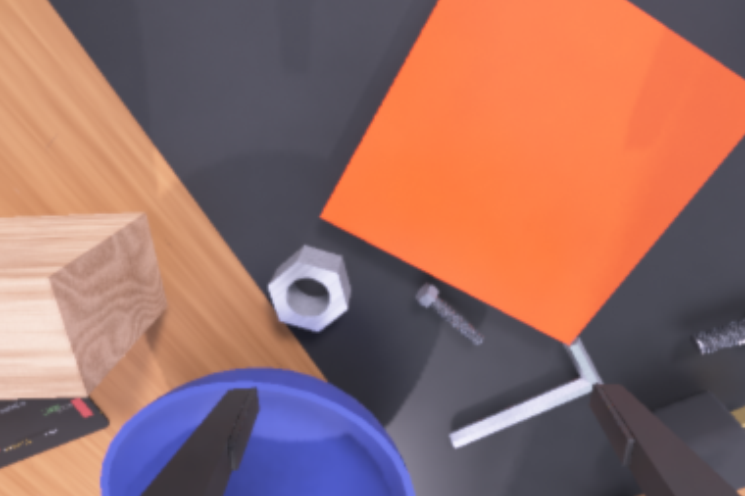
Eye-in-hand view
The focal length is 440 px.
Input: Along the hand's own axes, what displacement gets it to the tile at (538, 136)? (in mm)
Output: 38 to the right, then 73 up, then 34 forward
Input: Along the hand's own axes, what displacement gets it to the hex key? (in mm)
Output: 51 to the right, then 40 down, then 40 forward
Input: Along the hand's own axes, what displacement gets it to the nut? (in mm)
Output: 44 to the left, then 8 up, then 39 forward
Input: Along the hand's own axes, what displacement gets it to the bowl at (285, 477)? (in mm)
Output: 58 to the left, then 85 down, then 42 forward
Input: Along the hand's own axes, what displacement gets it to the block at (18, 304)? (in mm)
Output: 112 to the left, then 34 up, then 3 back
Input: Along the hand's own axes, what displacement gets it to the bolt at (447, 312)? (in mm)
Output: 12 to the right, then 4 up, then 38 forward
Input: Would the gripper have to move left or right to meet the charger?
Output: right
